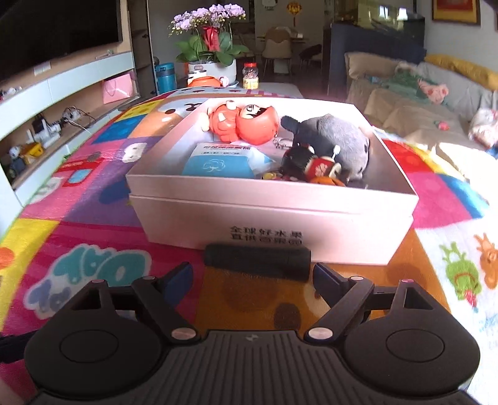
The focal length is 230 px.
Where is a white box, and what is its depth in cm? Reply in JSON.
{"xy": [280, 218], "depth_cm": 13.8}
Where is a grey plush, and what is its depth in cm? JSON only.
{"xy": [336, 140], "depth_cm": 19.2}
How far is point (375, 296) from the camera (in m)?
0.08
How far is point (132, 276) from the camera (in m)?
0.16
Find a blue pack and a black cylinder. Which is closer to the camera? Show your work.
Blue pack: at (218, 161), depth ≈ 19.6 cm
Black cylinder: at (258, 261), depth ≈ 15.2 cm
Comparison: 15.2 < 19.6
Answer: black cylinder
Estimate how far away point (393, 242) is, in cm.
13.8
